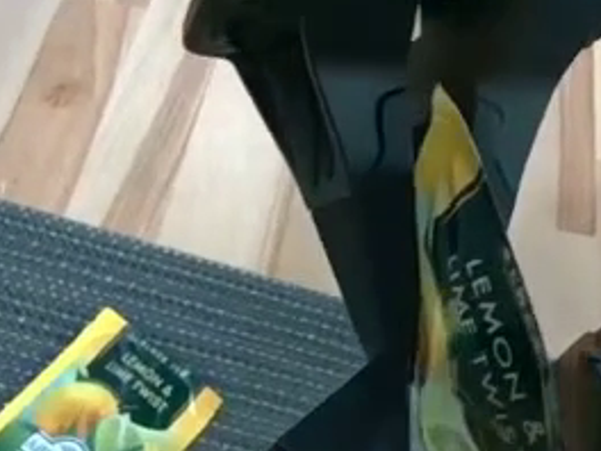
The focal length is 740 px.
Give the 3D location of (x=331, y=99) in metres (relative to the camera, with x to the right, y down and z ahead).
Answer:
(0.005, -0.020, 0.121)

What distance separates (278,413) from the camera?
1.065ft

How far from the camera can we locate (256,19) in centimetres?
12.6

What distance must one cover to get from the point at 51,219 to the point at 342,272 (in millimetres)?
261

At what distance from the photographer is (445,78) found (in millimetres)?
141

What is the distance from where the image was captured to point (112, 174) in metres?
0.380

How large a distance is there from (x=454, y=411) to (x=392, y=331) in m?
0.019

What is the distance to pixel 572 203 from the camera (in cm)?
39.1

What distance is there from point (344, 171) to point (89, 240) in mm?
260

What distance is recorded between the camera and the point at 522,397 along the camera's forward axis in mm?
105

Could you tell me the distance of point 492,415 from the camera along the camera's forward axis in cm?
10.7

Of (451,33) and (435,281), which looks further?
(451,33)

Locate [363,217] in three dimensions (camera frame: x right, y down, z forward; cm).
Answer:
(1.1, -0.1, 12.2)

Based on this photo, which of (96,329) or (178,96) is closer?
(96,329)

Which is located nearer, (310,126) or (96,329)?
(310,126)

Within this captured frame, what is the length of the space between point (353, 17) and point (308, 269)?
0.250 meters

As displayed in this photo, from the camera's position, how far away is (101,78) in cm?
40.8

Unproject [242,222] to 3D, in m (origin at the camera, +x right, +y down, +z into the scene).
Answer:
(-0.026, -0.001, 0.372)

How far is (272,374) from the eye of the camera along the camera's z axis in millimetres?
333

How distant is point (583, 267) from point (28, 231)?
269 millimetres

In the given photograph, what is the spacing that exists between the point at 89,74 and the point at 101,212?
83 mm

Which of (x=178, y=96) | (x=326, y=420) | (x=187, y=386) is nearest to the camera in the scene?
(x=326, y=420)

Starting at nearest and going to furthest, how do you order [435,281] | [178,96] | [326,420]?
1. [326,420]
2. [435,281]
3. [178,96]
